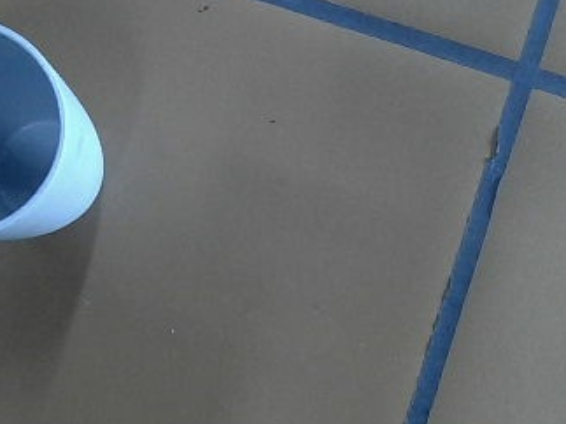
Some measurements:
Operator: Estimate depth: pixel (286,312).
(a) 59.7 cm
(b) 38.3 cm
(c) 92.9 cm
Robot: b
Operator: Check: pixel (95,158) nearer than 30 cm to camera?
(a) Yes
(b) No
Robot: b
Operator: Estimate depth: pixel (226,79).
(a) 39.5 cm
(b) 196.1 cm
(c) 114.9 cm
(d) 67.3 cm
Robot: a
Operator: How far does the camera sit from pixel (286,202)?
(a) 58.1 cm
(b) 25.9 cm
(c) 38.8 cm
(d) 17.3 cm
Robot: c
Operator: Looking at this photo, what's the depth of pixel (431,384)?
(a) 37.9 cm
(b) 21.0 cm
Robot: a
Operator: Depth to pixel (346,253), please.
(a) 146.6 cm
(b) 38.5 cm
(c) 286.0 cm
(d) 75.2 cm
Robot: b
